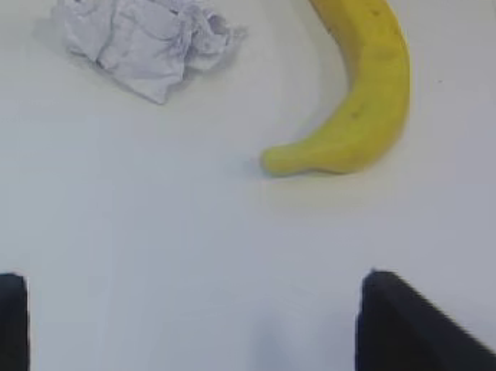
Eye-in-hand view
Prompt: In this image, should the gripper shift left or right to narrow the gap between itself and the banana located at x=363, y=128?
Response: Right.

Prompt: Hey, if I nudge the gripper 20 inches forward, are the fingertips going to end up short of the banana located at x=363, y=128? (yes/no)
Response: No.

